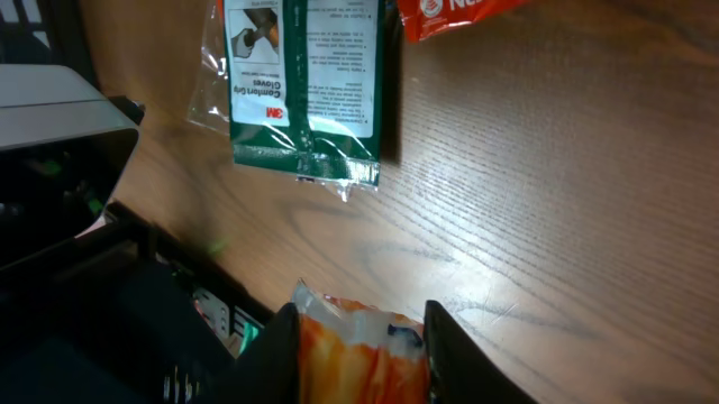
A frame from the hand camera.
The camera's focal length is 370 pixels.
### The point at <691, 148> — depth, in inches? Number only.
7.8

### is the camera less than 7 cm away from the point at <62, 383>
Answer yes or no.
no

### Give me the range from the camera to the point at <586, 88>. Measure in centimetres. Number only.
21.2

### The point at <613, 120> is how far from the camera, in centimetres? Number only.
21.0

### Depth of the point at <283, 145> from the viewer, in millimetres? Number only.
300

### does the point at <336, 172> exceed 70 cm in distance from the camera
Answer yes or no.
no

